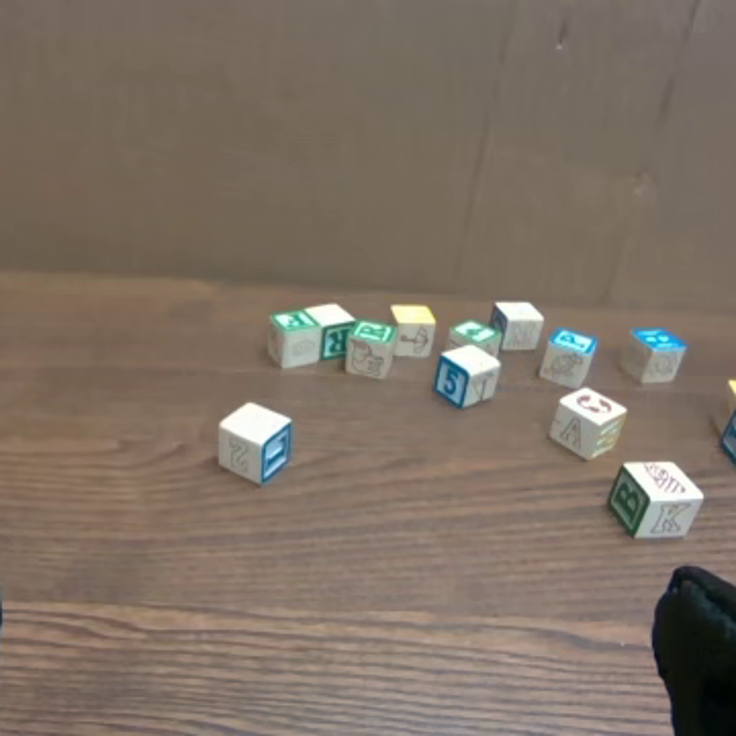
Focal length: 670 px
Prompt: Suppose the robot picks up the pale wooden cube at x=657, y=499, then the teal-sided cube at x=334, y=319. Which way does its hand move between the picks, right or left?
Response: left

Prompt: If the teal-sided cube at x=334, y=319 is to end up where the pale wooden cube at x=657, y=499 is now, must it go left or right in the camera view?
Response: right

